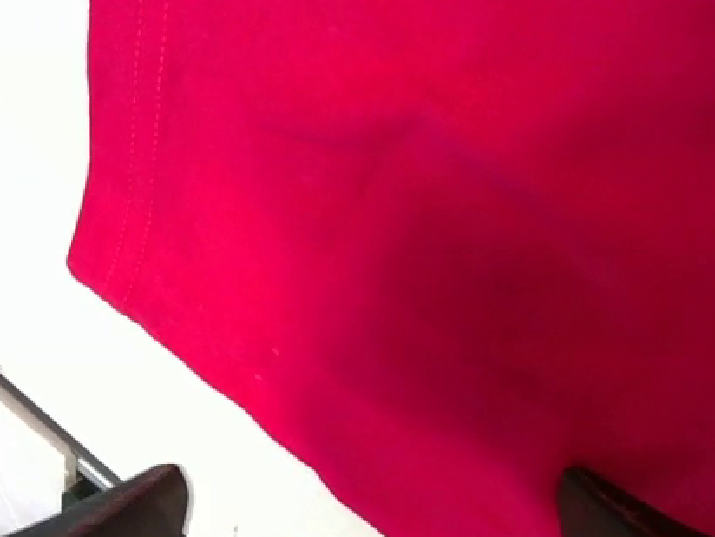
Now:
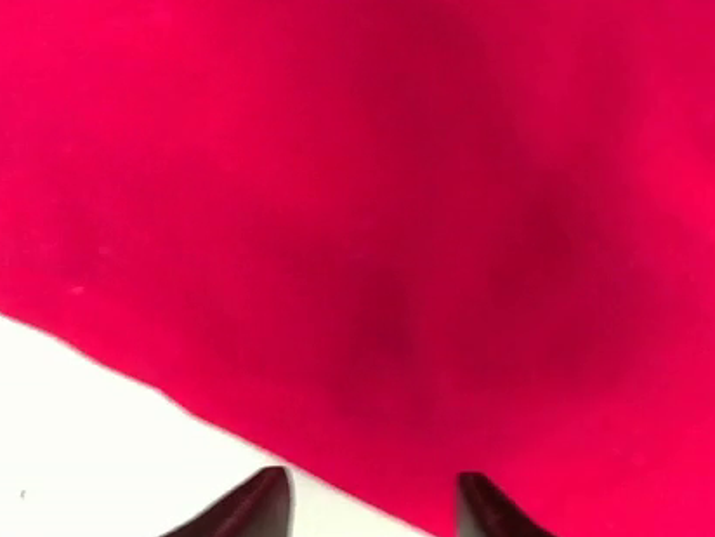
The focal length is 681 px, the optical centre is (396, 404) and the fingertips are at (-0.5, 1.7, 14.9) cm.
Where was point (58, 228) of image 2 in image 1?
[243, 328]
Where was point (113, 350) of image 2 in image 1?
[284, 430]
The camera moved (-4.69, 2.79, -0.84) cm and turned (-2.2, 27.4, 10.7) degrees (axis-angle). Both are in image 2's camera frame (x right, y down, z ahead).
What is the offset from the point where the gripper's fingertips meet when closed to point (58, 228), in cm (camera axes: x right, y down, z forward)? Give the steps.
Match in image 1: (243, 328)
Lens distortion: small
Without the rotation = (243, 328) rotated by (2.2, -27.4, -10.7) degrees = (-196, 351)
Disparity in x = -196 - 58 = -254 px
Pixels from centre = -196 - 396 = -592 px
Depth = (focal length * move right - pixels from centre * move ahead) / disparity = (681 * (-4.69) - (-592) * (-0.84)) / (-254) = (-3193.89 - 497.28) / (-254) = -3691.17 / (-254) = 14.5 cm
Right of the camera = (x - centre x) * depth / focal length = (58 - 396) * 14.5 / 681 = -7.2 cm
Down from the camera = (y - centre y) * depth / focal length = (228 - 404) * 14.5 / 681 = -3.7 cm
Offset = (right, down, depth) - fingertips = (-7.2, -3.7, 14.5) - (-0.5, 1.7, 14.9) = (-6.7, -5.4, -0.4) cm
Between the fingers? no
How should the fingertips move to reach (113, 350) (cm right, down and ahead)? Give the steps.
Match in image 1: (284, 430)
Lens distortion: small
Without the rotation = (284, 430) rotated by (2.2, -27.4, -10.7) degrees = (-103, 467)
Disparity in x = -103 - 113 = -216 px
Pixels from centre = -103 - 396 = -499 px
Depth = (focal length * move right - pixels from centre * move ahead) / disparity = (681 * (-4.69) - (-499) * (-0.84)) / (-216) = (-3193.89 - 419.16) / (-216) = -3613.05 / (-216) = 16.7 cm
Right of the camera = (x - centre x) * depth / focal length = (113 - 396) * 16.7 / 681 = -6.9 cm
Down from the camera = (y - centre y) * depth / focal length = (350 - 404) * 16.7 / 681 = -1.3 cm
Offset = (right, down, depth) - fingertips = (-6.9, -1.3, 16.7) - (-0.5, 1.7, 14.9) = (-6.4, -3.0, 1.8) cm
Between the fingers? no
